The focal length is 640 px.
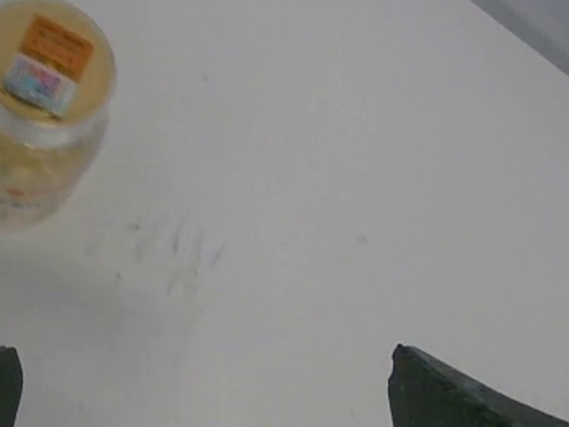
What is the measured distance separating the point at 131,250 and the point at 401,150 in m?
0.164

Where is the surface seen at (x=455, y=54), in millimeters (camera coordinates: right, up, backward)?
(98, 91, -400)

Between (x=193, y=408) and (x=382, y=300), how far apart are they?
4.51 inches

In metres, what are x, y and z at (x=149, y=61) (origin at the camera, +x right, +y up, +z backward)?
(-0.063, 0.070, -0.298)

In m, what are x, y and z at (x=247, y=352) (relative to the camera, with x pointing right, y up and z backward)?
(-0.017, -0.063, -0.284)

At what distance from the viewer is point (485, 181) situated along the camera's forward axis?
1.265 feet

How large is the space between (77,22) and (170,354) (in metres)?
0.143

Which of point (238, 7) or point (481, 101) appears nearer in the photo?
point (238, 7)

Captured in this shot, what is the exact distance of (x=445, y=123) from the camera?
0.382 meters

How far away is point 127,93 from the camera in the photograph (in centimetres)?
28.8

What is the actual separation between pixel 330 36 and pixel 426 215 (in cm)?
10.8

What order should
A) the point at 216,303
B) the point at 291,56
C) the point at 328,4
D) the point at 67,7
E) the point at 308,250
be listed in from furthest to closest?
the point at 328,4, the point at 291,56, the point at 308,250, the point at 216,303, the point at 67,7

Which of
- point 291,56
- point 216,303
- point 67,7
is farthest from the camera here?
point 291,56

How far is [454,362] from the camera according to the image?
0.340 m

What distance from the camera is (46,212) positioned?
232mm

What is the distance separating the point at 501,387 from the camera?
352 millimetres

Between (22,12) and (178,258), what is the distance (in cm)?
13.2

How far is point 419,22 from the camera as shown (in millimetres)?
392

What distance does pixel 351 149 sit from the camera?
343 millimetres

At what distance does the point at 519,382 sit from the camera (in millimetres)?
360

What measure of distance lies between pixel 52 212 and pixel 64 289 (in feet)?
0.107

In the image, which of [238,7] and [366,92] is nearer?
[238,7]

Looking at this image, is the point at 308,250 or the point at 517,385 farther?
the point at 517,385
